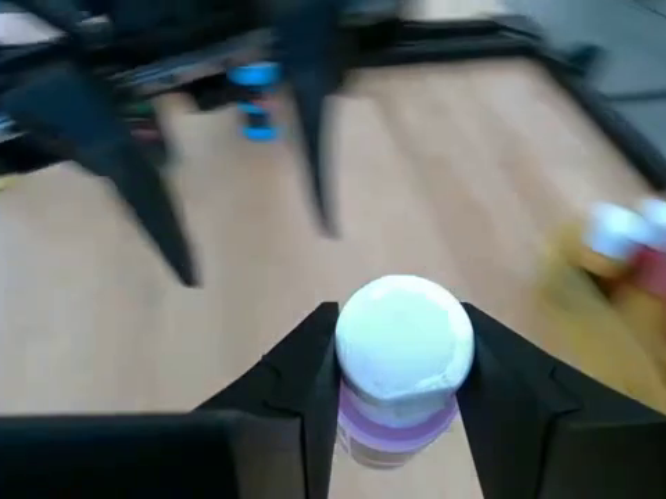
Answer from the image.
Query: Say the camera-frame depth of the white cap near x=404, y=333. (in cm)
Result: 8.5 cm
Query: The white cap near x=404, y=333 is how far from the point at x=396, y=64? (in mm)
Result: 545 mm
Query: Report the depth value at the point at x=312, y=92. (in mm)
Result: 155 mm
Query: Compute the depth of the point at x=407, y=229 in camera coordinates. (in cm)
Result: 40.0 cm
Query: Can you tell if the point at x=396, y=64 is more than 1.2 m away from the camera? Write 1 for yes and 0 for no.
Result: 0
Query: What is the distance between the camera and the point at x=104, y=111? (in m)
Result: 0.151 m
